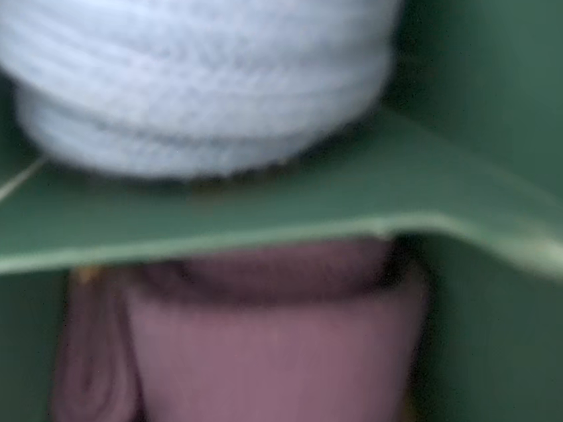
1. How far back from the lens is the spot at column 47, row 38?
About 1.7 in
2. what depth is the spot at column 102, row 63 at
About 1.7 in
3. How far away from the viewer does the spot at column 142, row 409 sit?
About 2.8 in
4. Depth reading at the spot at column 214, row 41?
About 1.7 in
